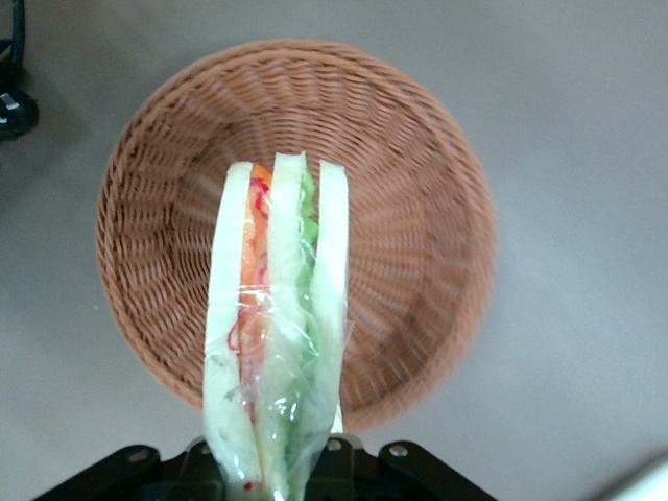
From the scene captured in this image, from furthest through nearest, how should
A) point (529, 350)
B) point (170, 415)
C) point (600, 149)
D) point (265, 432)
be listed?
point (170, 415) → point (529, 350) → point (600, 149) → point (265, 432)

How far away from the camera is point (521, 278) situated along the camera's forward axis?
331 millimetres

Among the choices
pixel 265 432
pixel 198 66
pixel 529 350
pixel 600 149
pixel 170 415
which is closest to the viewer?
pixel 265 432

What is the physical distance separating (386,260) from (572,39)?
0.214 meters

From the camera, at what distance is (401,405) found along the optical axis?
0.299 meters

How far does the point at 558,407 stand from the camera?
13.65 inches

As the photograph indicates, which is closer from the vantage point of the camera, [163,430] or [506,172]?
[506,172]

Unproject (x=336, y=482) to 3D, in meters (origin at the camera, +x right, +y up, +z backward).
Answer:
(0.000, -0.051, -0.090)

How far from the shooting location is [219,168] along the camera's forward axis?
32.5 centimetres

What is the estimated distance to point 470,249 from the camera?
0.281 metres

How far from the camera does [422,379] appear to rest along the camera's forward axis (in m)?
0.296

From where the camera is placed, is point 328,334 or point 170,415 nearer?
point 328,334

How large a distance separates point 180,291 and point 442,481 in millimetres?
297

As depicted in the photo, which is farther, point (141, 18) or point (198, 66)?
point (141, 18)

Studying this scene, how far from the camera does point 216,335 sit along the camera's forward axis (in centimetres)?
11.7

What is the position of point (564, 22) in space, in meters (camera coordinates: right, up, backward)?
(0.168, 0.172, -0.297)

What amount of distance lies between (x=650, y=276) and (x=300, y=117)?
0.305 m

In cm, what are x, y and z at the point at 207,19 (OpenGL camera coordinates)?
(-10.3, 18.9, -32.1)

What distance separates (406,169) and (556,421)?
25.4cm

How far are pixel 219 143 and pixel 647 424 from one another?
425mm

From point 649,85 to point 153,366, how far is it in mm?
432

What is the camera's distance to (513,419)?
0.353 metres

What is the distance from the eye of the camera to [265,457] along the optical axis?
0.343 feet
